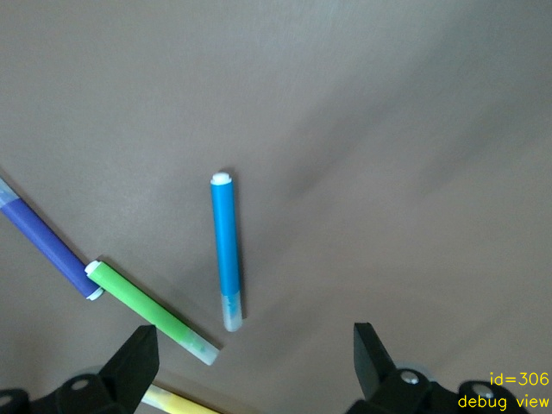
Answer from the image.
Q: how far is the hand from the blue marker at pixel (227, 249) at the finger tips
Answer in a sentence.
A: It's 10.2 centimetres.
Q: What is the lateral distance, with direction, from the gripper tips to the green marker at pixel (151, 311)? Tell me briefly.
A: Best guess: 9.3 centimetres left.
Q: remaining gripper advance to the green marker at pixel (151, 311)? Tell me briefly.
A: Approximately 10.8 centimetres.
